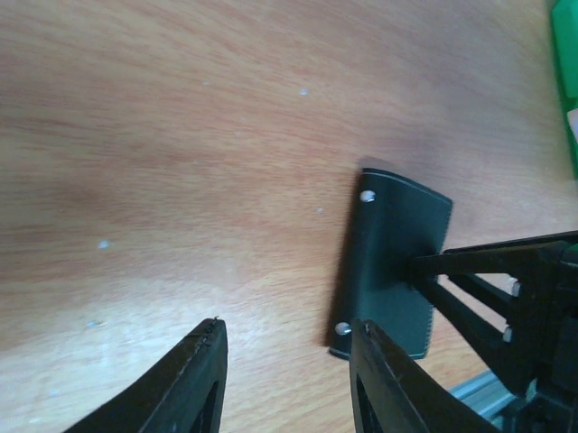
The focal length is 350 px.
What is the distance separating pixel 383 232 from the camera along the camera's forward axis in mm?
196

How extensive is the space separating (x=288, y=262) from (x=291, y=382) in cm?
6.5

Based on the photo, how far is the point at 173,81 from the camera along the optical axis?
0.138 metres

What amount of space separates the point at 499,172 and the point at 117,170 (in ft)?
1.024

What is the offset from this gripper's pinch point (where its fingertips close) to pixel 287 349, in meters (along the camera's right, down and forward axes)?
(0.000, 0.037, 0.087)

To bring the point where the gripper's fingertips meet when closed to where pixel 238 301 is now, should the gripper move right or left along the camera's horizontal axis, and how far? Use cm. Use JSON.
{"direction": "left", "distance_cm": 2.2}

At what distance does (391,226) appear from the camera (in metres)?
0.199

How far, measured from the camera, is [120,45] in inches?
4.94

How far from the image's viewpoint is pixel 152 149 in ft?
0.442

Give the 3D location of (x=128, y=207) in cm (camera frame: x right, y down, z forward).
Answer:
(-5.9, -0.2, 13.1)

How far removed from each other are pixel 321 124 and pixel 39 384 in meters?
0.160

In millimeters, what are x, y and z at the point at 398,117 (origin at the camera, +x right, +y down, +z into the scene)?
(71, -61, 222)

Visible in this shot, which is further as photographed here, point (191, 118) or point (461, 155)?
point (461, 155)

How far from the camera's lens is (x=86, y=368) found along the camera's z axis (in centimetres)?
12.7

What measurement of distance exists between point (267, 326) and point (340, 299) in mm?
45

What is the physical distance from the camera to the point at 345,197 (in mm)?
199

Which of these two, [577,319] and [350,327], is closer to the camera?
[577,319]

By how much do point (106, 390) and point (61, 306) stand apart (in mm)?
37

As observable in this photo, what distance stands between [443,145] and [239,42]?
0.559 feet

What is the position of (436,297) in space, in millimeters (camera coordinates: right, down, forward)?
(82, 45, 191)

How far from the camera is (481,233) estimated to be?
30.1cm

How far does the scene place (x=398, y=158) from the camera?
22.5 centimetres

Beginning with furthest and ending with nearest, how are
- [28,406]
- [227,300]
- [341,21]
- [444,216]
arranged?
[444,216], [341,21], [227,300], [28,406]

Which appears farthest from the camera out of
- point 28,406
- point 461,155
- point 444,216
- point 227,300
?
point 461,155

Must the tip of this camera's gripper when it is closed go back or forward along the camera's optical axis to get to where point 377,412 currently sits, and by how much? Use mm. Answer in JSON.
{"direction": "back", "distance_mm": 20}

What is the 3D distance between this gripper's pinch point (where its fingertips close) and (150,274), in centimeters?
6.9

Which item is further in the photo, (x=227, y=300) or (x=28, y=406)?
(x=227, y=300)
